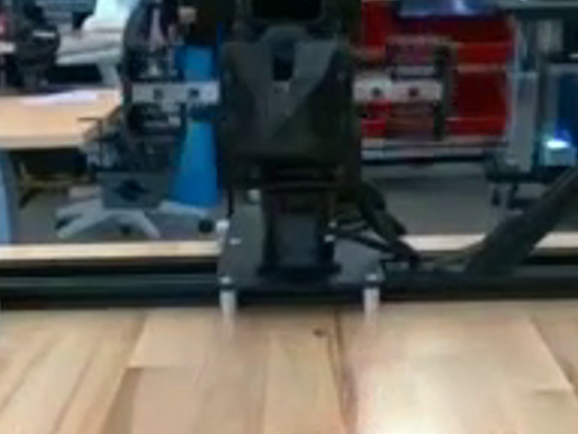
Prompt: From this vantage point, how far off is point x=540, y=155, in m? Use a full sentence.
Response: Point x=540, y=155 has a depth from the camera of 4.068m.

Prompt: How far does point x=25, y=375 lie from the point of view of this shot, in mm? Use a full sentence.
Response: In this image, the depth of point x=25, y=375 is roughly 621mm.

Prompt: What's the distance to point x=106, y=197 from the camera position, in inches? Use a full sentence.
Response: Measured from the camera, point x=106, y=197 is 147.6in away.

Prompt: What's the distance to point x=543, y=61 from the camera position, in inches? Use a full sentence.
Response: The z-distance from the camera to point x=543, y=61 is 156.0in.

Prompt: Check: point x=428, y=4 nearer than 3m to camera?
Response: no

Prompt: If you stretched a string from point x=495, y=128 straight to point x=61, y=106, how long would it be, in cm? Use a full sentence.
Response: The vector from point x=495, y=128 to point x=61, y=106 has a length of 234.9cm.

